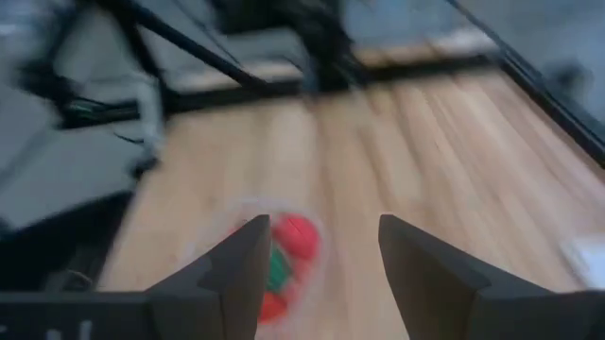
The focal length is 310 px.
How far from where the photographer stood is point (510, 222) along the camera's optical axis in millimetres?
391

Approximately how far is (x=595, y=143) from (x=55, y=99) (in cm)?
100.4

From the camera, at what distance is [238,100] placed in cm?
67.7

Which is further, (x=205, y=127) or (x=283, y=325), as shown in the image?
(x=205, y=127)

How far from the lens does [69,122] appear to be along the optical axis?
711mm

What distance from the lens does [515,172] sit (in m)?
0.443

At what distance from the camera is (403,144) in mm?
516

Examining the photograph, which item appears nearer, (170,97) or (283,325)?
(283,325)

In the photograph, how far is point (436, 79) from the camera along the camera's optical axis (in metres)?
0.630

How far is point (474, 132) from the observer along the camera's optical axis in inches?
20.12

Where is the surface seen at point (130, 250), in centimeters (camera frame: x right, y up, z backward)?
(-25.1, -11.7, -45.1)

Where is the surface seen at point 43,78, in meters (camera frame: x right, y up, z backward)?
(-0.535, 0.193, -0.630)

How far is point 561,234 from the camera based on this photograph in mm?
369

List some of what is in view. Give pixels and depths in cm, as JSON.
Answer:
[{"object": "produce ahead", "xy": [285, 247], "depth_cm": 37.1}]

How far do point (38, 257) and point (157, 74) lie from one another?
1.289 ft

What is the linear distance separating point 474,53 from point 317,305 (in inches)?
24.09

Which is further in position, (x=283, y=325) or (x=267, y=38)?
(x=267, y=38)

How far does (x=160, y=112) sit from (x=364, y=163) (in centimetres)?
45.8
